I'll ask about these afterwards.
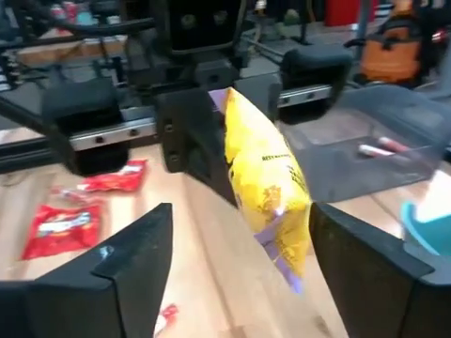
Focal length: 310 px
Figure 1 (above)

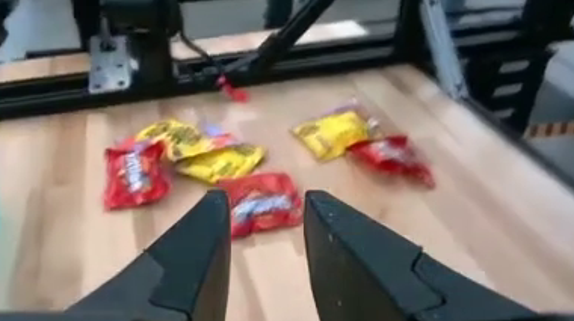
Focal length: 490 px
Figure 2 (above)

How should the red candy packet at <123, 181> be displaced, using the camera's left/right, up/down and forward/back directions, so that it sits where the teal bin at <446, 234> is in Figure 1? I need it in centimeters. Right 34.1 centimeters, down 4.0 centimeters and back 15.5 centimeters.
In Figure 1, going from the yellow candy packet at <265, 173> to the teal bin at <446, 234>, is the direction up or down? Down.
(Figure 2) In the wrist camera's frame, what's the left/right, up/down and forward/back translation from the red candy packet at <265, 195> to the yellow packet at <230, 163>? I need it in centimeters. Left 3.2 centimeters, up 2.6 centimeters and forward 4.4 centimeters.
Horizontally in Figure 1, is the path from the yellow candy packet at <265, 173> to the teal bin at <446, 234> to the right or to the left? Right.
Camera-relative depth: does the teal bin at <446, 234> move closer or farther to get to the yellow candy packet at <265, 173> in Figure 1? Closer.
